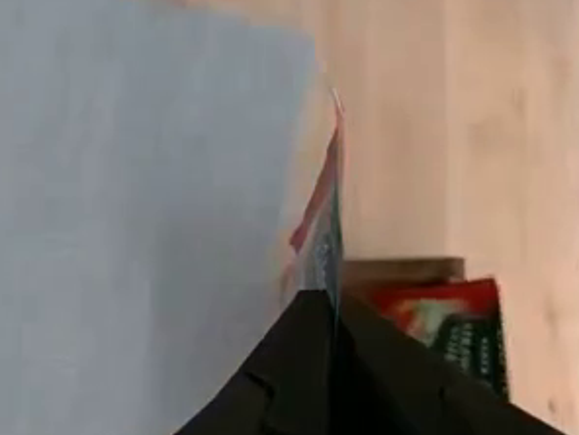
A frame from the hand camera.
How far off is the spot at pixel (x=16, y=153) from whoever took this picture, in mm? 322 millimeters
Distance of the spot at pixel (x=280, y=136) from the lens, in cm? 33.8 centimeters
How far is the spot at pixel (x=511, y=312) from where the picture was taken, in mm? 332 millimeters
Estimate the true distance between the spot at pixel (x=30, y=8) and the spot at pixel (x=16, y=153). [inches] 3.2 inches
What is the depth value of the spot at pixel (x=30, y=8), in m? 0.338 meters
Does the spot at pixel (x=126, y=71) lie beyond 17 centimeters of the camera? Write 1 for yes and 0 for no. 1
